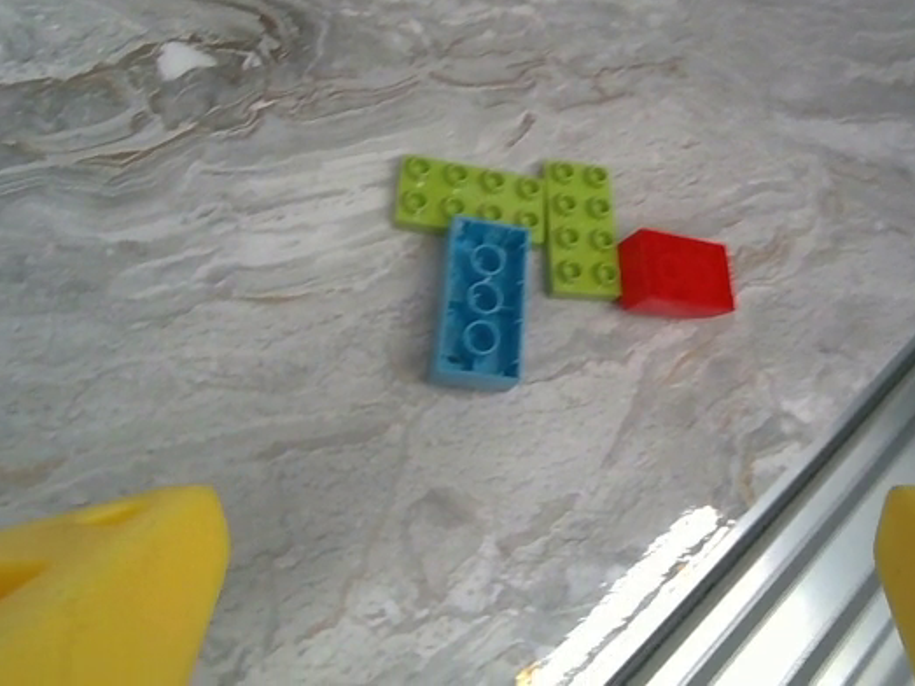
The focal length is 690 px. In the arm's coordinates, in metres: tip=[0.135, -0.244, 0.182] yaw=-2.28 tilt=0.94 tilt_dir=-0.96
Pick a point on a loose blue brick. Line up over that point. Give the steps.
Loose blue brick: at (481, 301)
Spot straight below the gripper: (393, 567)
Offset right in the picture ~ 0.024 m
Offset up in the picture ~ 0.097 m
Picture right, in the arm's axes = (cos(yaw), sin(yaw)) = (cos(-2.28), sin(-2.28)) = (-0.651, -0.759)
Picture up, in the arm's axes = (-sin(yaw), cos(yaw)) = (0.759, -0.651)
Move = offset right * picture right + offset up * picture up = 0.024 * (-0.651, -0.759) + 0.097 * (0.759, -0.651) = (0.058, -0.081) m
Target = tip + move = (0.135, -0.244) + (0.058, -0.081) = (0.193, -0.325) m
Length of the move = sqrt(0.058**2 + (-0.081)**2) = 0.100 m
Lined up to begin with (within 0.02 m)? 0.100 >= 0.02, so no
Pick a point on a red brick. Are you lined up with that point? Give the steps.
Red brick: at (676, 275)
Spot straight below the gripper: (393, 567)
Offset right in the picture ~ 0.105 m
Offset up in the picture ~ 0.117 m
Picture right, in the arm's axes = (cos(yaw), sin(yaw)) = (cos(-2.28), sin(-2.28)) = (-0.651, -0.759)
Picture up, in the arm's axes = (-sin(yaw), cos(yaw)) = (0.759, -0.651)
Move = offset right * picture right + offset up * picture up = 0.105 * (-0.651, -0.759) + 0.117 * (0.759, -0.651) = (0.020, -0.156) m
Target = tip + move = (0.135, -0.244) + (0.020, -0.156) = (0.155, -0.400) m
Length of the move = sqrt(0.020**2 + (-0.156)**2) = 0.157 m
Lined up (within 0.02 m)? 0.157 >= 0.02, so no
